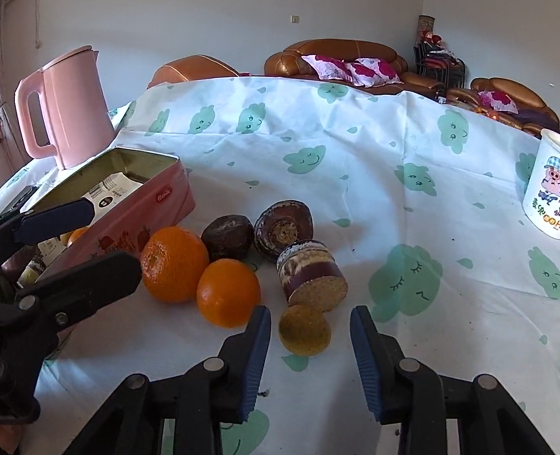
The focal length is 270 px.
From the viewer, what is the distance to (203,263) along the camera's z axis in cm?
15.2

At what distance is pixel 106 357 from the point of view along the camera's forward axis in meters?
0.13

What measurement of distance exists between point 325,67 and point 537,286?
8.250 ft

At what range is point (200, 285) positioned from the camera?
140mm

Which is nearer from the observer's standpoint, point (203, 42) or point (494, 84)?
point (203, 42)

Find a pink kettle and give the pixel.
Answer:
[65, 105]

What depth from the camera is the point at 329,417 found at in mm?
101

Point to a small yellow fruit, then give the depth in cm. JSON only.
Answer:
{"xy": [304, 330], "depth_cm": 12.1}

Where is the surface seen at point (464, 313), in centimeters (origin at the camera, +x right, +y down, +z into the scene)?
(11.4, 5.2, 13.2)

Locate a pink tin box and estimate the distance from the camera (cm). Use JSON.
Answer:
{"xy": [148, 210], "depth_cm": 19.1}

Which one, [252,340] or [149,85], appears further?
[149,85]

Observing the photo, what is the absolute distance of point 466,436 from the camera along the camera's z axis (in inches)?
1.68

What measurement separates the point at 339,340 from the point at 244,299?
55 millimetres

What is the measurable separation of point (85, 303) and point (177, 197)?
152 millimetres

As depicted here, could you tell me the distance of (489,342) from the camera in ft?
0.37

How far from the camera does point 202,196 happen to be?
249 mm

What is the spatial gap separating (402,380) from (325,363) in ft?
0.22

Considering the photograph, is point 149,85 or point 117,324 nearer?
point 117,324

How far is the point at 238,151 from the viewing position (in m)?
0.32

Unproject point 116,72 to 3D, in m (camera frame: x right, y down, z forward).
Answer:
(-1.428, -1.323, 1.687)
